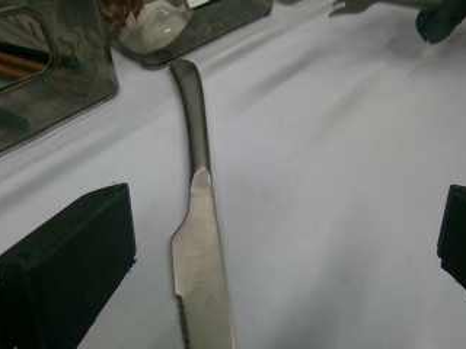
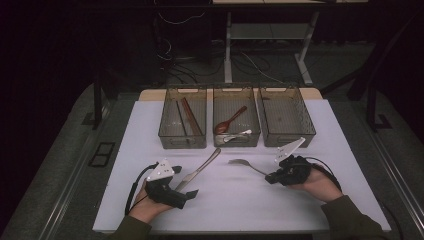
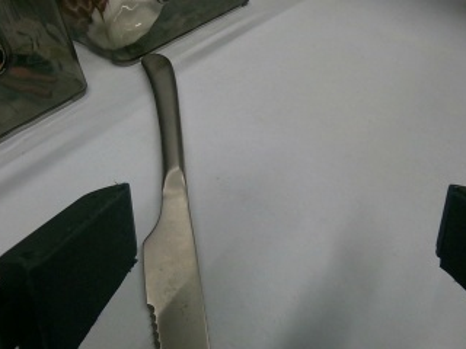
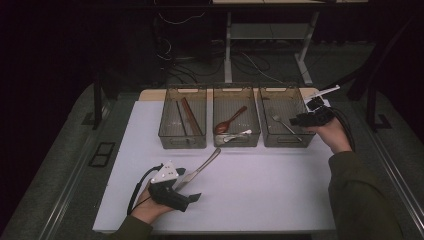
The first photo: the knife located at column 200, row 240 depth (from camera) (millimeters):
140
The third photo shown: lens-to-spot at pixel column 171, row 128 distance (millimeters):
172
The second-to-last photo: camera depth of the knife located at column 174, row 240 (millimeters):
134
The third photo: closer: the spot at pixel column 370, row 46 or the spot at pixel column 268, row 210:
spot at pixel column 268, row 210
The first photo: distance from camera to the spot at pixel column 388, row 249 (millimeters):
144
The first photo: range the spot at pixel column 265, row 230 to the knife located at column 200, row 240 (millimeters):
31
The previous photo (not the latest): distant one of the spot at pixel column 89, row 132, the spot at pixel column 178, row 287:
spot at pixel column 89, row 132
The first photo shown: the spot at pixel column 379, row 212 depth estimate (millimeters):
157
